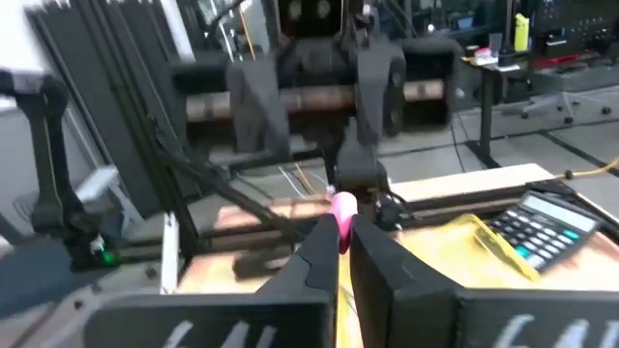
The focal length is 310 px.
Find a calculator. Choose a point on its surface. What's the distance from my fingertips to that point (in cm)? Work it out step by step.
Where the fingertips would meet: pixel (345, 226), depth ≈ 10.9 cm
Calculator: pixel (545, 226), depth ≈ 49.0 cm
Ahead = object depth - fingertip depth = 49.0 - 10.9 = 38.1 cm
Right of the fingertips ≈ 35.3 cm
Down from the fingertips ≈ 6.6 cm
Distance = sqrt(ahead^2 + right^2 + down^2) = sqrt(38.1^2 + 35.3^2 + 6.6^2) = 52.4 cm
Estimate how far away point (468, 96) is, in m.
3.305
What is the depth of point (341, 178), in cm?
54.6
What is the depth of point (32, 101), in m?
0.542
